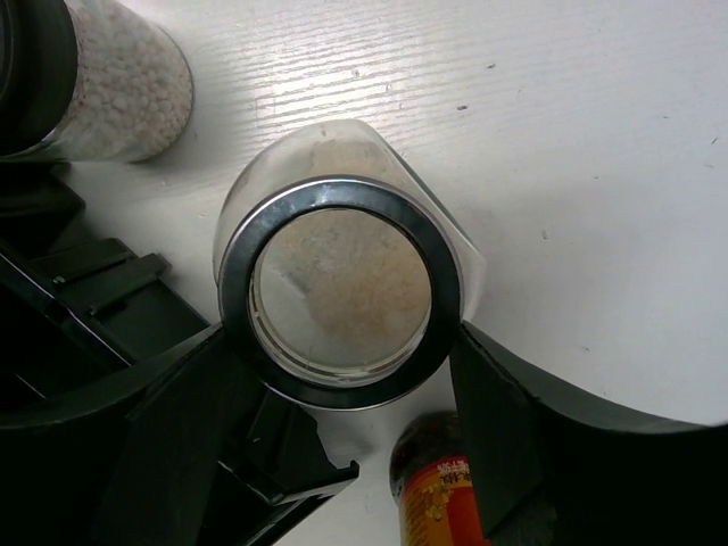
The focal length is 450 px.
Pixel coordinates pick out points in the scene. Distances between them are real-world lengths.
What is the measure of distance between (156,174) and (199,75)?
5.2 cm

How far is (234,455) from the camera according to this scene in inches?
6.62

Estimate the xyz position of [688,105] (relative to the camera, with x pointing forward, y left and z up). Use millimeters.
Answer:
(206, -152, 82)

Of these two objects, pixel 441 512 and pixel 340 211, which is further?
pixel 441 512

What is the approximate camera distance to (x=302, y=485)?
18.3cm

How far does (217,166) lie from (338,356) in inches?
5.20

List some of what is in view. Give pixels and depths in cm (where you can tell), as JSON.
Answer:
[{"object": "grain-filled jar", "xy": [124, 80], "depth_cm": 14.9}, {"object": "red-lidded jar", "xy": [445, 499], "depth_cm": 18.3}, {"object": "black ring lid", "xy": [340, 290]}]

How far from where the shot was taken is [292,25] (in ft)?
0.657

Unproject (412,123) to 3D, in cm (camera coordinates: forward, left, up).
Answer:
(21.0, -2.2, 7.4)

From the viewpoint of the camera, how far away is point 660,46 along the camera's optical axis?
0.200 m

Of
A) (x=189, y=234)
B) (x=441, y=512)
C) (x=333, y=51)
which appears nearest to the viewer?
(x=441, y=512)

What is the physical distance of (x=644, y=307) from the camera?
0.230m

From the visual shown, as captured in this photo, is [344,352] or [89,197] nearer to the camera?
[344,352]

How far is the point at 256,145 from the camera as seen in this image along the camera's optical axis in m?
0.213

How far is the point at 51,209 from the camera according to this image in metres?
0.194

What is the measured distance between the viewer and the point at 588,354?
0.237 metres

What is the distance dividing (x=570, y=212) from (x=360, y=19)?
5.31 inches

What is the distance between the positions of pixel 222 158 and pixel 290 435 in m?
0.135
